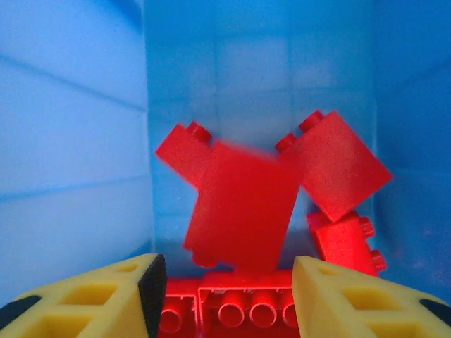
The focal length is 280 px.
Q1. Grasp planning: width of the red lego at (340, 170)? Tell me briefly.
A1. Somewhere near 3.1 cm.

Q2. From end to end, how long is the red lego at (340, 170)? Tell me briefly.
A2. 4.5 cm.

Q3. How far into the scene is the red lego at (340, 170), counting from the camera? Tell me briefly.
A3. 12.0 cm from the camera.

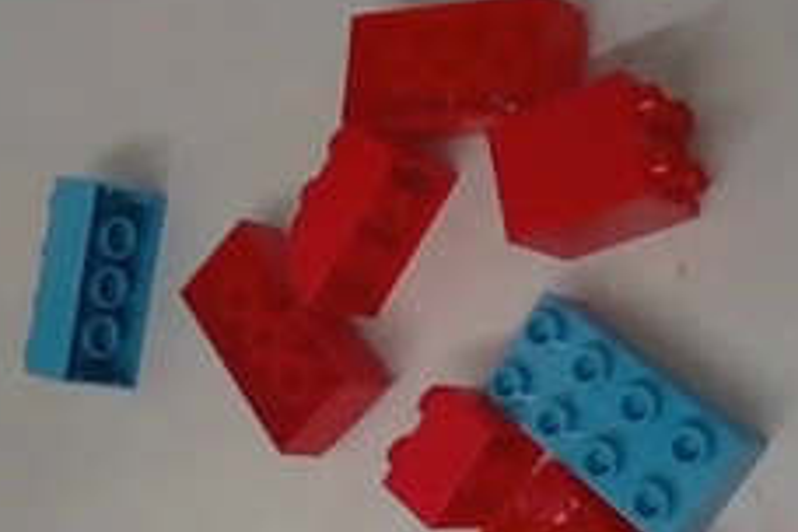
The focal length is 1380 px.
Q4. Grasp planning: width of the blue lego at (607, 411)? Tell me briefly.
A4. Somewhere near 3.1 cm.

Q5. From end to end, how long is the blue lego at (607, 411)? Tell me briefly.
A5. 6.5 cm.

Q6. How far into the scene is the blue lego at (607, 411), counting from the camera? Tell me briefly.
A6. 32.9 cm from the camera.

